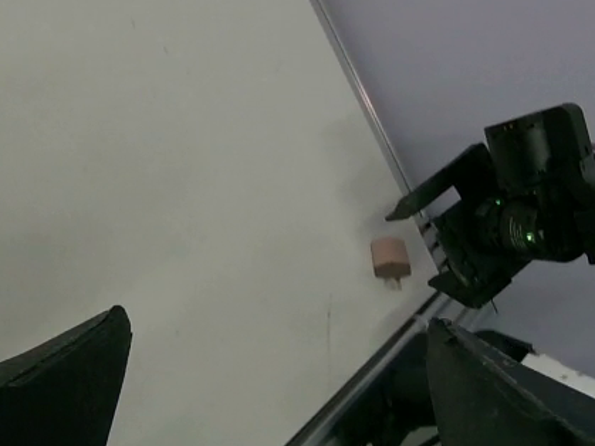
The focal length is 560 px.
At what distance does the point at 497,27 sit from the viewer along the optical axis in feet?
2.250

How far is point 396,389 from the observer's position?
0.566m

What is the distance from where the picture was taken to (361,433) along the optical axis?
539 mm

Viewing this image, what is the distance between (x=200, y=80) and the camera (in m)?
0.557

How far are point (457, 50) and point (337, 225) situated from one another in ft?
0.945

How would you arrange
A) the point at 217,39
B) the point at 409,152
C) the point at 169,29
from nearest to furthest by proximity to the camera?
the point at 169,29
the point at 217,39
the point at 409,152

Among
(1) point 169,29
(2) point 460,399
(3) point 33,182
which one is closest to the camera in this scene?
(2) point 460,399

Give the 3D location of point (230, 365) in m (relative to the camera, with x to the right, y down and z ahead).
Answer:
(-0.058, 0.124, 0.474)

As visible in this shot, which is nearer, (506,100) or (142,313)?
(142,313)

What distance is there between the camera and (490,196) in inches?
19.84

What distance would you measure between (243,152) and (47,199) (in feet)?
0.688

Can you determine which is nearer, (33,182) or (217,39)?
(33,182)

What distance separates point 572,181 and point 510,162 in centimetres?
4.8

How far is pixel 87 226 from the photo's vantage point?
425mm

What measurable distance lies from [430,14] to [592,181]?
387 millimetres

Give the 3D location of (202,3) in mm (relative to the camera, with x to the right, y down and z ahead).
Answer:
(-99, -227, 593)

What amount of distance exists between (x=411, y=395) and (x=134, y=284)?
0.977ft

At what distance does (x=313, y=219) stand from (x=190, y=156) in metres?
0.157

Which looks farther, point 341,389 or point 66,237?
point 341,389

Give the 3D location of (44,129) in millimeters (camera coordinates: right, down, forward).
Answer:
(-192, -70, 426)

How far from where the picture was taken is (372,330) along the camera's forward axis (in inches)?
24.35

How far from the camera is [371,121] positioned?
0.758 m

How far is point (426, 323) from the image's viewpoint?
2.268 feet
